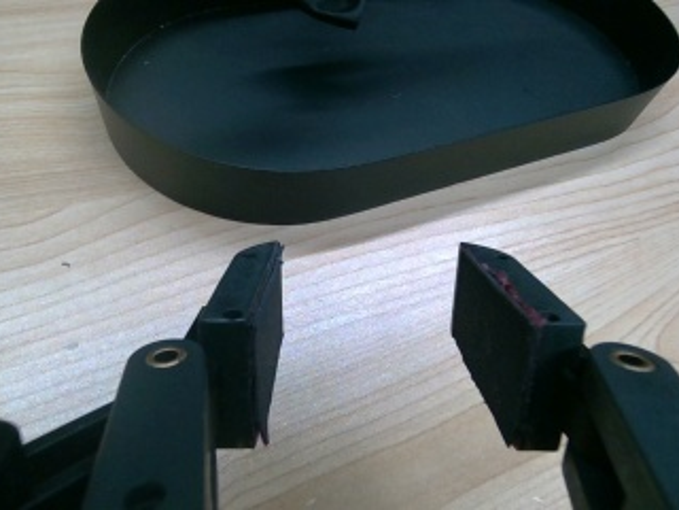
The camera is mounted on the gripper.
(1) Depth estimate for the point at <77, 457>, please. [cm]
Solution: The z-distance from the camera to the point at <77, 457> is 6.1 cm.
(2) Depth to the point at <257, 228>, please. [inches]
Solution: Looking through the camera, the point at <257, 228> is about 6.9 in away.
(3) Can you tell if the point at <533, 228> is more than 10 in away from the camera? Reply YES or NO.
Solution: NO
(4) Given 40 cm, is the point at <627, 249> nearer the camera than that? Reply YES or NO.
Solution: YES
